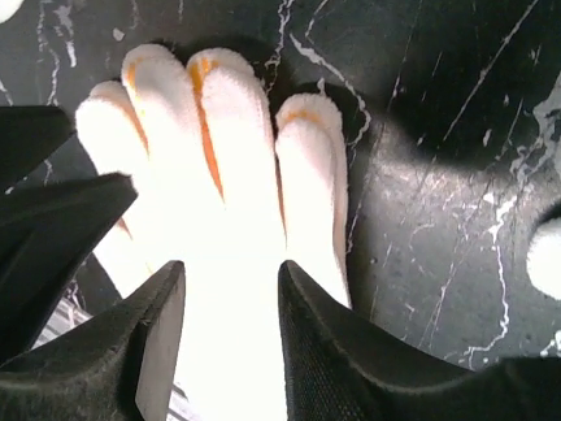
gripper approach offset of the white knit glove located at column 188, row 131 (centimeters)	6.1
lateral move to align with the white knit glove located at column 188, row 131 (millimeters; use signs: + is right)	-16
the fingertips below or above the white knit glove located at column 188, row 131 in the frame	below
